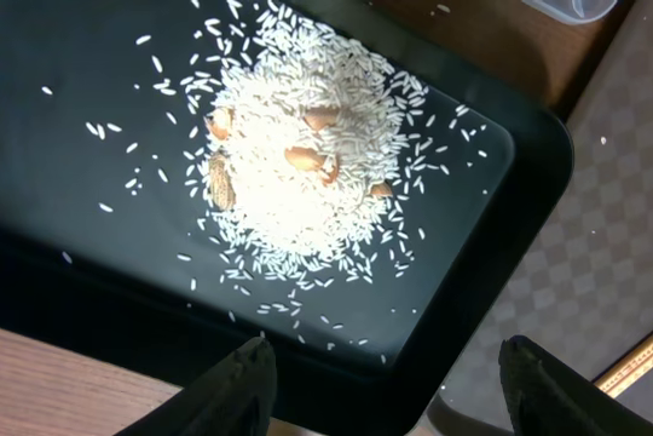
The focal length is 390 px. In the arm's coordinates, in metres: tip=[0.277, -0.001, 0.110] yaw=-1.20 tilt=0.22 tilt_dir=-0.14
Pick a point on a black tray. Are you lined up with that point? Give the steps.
Black tray: at (128, 325)
Going straight down, the gripper lands at: (359, 226)
Offset right in the image ~ -0.115 m
Offset up in the image ~ -0.045 m
Image right, in the arm's axes = (cos(yaw), sin(yaw)) = (cos(-1.20), sin(-1.20)) = (0.362, -0.932)
Image up, in the arm's axes = (-sin(yaw), cos(yaw)) = (0.932, 0.362)
Move = offset right * image right + offset up * image up = -0.115 * (0.362, -0.932) + (-0.045) * (0.932, 0.362) = (-0.084, 0.091) m
Target = tip + move = (0.277, -0.001) + (-0.084, 0.091) = (0.193, 0.090) m
Length of the move = sqrt((-0.084)**2 + 0.091**2) = 0.124 m
Lined up (within 0.02 m)? 0.124 >= 0.02, so no
